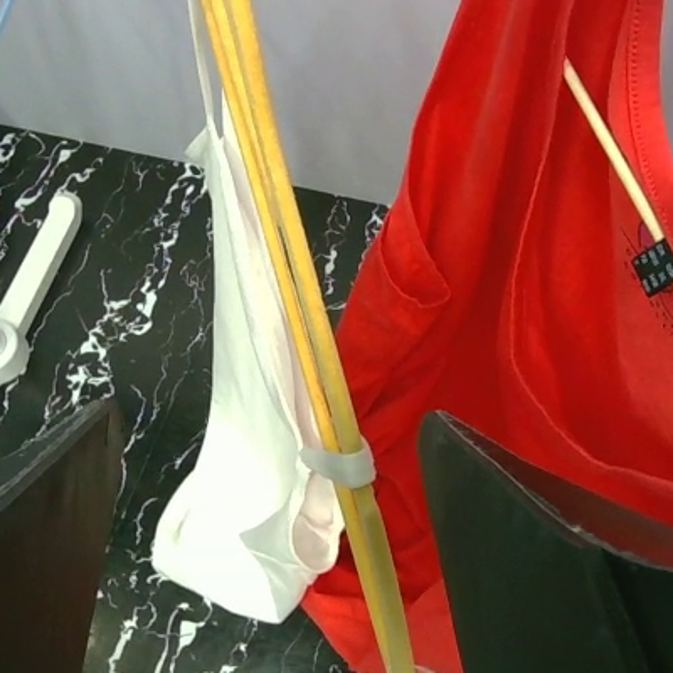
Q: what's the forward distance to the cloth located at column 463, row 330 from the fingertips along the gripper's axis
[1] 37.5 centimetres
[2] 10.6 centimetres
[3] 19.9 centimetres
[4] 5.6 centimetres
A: 3
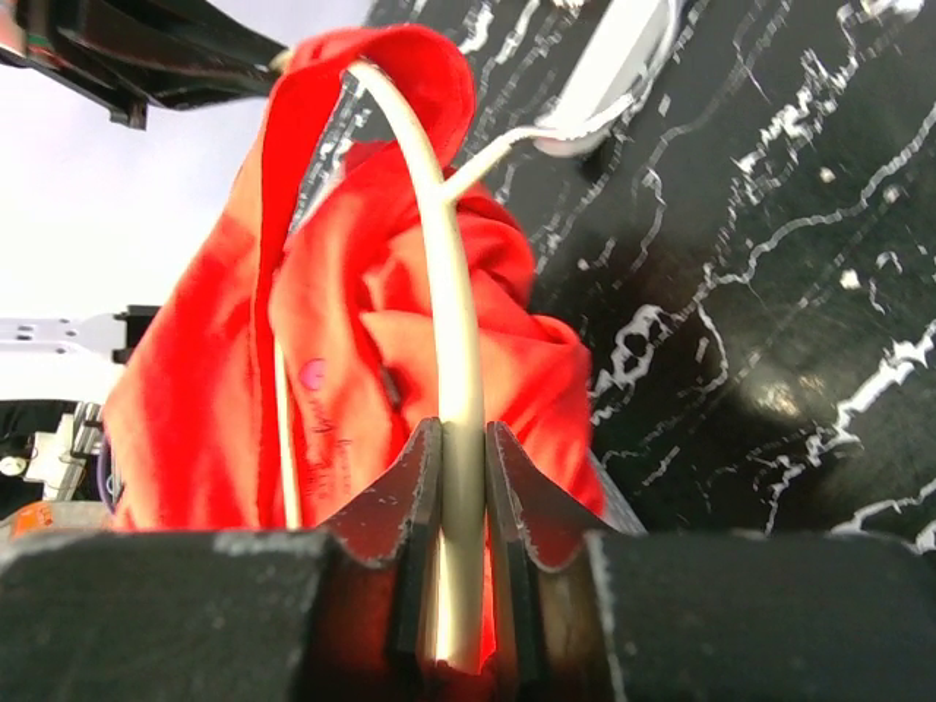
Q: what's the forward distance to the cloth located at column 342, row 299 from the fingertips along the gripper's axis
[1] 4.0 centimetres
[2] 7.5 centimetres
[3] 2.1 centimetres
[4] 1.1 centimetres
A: 2
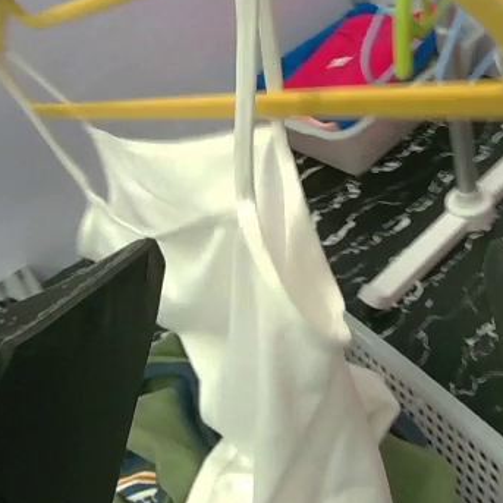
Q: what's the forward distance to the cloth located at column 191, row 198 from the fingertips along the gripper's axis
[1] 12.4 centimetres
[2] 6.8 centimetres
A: 1
